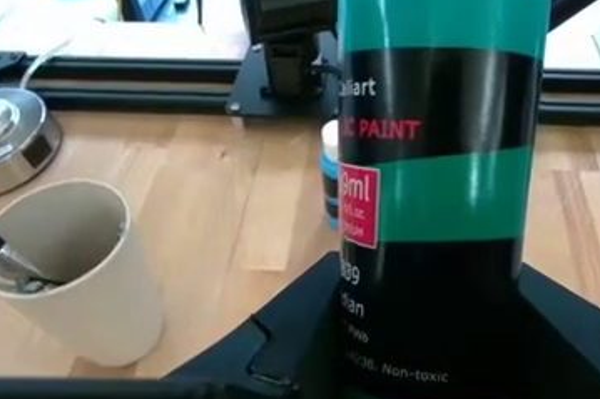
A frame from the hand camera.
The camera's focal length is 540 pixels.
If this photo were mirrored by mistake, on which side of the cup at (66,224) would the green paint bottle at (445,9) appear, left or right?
left

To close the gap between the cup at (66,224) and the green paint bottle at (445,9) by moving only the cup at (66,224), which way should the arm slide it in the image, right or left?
right

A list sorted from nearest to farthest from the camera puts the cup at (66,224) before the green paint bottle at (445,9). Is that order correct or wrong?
wrong

